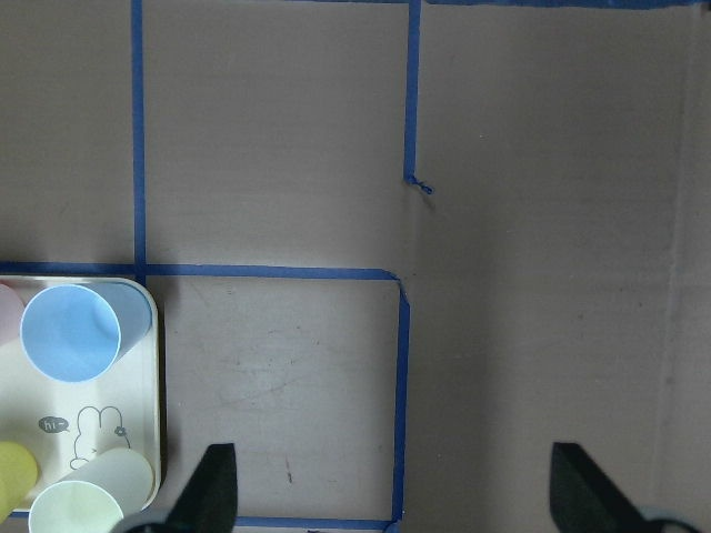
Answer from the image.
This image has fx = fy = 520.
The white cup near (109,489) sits 34.5 cm from the gripper's fingertips.
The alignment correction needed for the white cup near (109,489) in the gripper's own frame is 21.2 cm left and 14.5 cm down.
